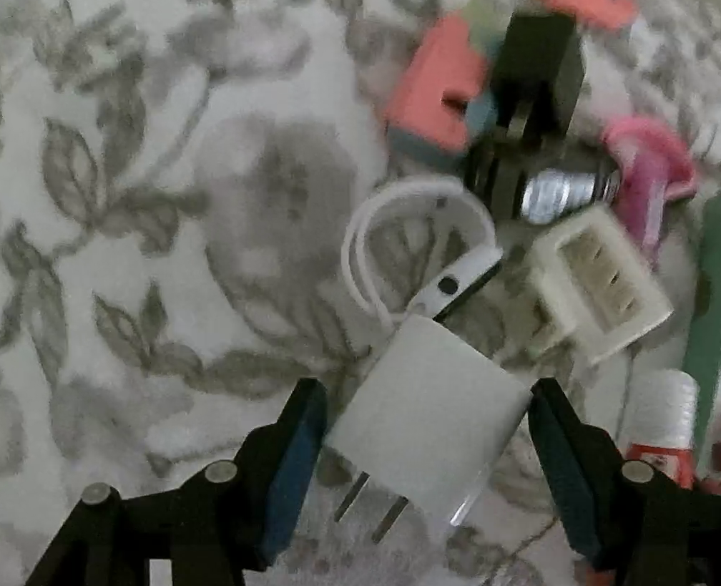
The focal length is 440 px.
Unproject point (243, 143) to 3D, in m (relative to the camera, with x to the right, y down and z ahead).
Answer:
(-0.047, -0.057, 0.161)

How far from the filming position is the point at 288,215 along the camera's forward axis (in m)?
0.158

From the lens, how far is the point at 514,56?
0.494 ft

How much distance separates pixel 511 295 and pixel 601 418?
0.218 feet

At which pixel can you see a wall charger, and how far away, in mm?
(433, 421), 105 mm

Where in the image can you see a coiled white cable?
[405, 242]

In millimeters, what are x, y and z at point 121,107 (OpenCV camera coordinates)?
(-105, -76, 156)

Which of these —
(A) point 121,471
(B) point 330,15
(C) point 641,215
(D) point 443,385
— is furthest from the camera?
(B) point 330,15

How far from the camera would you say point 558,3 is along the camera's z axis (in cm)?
19.6

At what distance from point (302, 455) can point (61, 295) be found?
114 millimetres

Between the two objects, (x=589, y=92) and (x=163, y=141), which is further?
(x=589, y=92)

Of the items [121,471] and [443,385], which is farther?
[121,471]

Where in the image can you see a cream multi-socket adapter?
[598,278]

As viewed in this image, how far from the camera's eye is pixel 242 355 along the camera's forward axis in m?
0.147

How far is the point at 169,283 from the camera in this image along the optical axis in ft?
0.484

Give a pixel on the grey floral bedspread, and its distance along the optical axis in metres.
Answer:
[69,142], 0.151 metres

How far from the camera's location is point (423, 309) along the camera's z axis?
13.2 cm

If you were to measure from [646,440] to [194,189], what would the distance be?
17.5cm

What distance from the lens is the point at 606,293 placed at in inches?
5.56

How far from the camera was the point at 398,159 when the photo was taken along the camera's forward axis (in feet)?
0.553

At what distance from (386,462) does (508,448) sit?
70 millimetres
